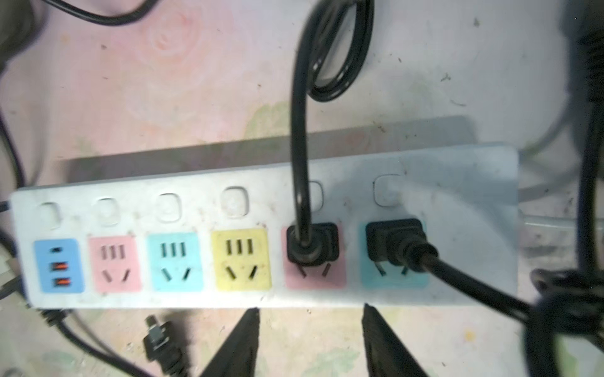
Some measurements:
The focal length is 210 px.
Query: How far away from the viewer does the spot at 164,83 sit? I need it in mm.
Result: Roughly 150 millimeters
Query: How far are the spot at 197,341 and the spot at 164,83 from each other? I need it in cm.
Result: Roughly 18.1 centimeters
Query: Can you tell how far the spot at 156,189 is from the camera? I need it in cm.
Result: Roughly 12.4 centimeters
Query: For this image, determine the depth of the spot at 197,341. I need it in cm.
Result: Roughly 16.5 centimeters
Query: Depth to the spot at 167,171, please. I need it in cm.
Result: Roughly 15.5 centimeters
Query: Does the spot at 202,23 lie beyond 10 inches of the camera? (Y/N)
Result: N
